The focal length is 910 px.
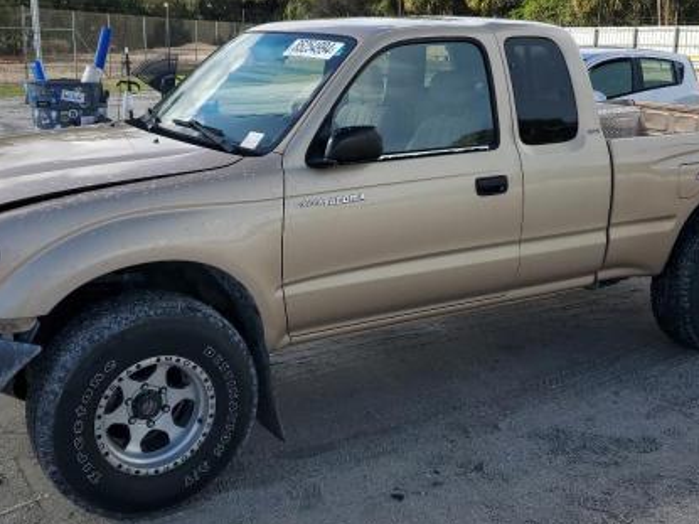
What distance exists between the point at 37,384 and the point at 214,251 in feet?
2.67

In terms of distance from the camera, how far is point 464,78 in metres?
4.32

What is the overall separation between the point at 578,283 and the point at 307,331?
5.43 ft

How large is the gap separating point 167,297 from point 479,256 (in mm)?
1563

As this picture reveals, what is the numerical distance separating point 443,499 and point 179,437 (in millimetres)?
1094

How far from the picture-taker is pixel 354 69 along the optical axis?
397cm

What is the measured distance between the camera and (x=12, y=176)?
3.56m

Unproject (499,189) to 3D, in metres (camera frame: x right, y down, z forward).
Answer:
(0.71, -0.34, 4.28)

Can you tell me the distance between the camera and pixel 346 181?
3.83 meters

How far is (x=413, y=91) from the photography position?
4194 millimetres

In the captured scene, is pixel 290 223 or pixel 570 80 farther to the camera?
pixel 570 80

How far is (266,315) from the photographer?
3.77 metres

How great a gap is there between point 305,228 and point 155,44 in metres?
35.4

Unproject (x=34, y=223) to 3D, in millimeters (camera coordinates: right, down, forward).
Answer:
(-1120, -138, 3201)

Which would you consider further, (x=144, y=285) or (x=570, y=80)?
(x=570, y=80)

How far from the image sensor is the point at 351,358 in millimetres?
5191

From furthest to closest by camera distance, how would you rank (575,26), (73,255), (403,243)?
(575,26) → (403,243) → (73,255)

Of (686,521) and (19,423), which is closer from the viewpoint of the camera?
(686,521)

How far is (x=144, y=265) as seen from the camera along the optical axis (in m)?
3.49

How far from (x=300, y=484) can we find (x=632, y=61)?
806 centimetres

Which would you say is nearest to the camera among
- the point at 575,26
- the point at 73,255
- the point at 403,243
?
the point at 73,255

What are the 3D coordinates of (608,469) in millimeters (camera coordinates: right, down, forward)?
(1127, 899, 3981)

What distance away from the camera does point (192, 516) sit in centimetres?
356
